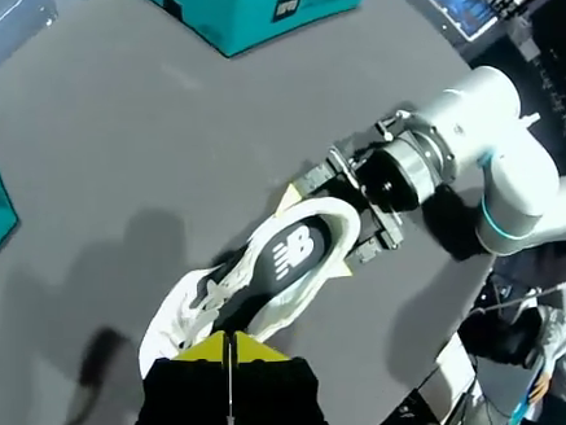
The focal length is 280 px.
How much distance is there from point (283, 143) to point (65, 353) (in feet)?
1.374

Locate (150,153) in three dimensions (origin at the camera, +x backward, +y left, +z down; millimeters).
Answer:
(-320, 168, -79)

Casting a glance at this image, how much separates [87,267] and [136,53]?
0.332 meters

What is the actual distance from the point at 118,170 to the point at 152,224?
0.288 ft

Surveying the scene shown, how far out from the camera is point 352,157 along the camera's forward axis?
1.294 feet

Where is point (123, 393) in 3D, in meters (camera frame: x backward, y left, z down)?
(-0.255, 0.201, 0.236)

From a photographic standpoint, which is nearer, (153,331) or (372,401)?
(153,331)

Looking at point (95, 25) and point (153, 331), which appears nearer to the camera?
point (153, 331)

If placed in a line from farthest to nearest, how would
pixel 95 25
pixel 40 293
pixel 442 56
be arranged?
pixel 442 56
pixel 95 25
pixel 40 293

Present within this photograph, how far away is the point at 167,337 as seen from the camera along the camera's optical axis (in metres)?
0.244

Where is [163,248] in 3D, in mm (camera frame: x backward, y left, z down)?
(-306, 142, 42)

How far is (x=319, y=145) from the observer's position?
383 millimetres

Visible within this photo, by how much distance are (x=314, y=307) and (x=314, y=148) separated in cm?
21.6

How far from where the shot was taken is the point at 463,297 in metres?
0.418

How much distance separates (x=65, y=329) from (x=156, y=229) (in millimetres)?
191

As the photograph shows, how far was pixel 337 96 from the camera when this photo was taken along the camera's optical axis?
0.408 meters

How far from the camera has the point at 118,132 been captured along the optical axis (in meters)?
0.312

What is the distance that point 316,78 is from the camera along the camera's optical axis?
1.328 ft

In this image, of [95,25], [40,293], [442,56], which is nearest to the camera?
[40,293]

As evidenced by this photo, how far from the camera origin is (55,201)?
273 mm

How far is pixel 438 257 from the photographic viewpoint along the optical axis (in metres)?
0.412

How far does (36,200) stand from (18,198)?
39 mm
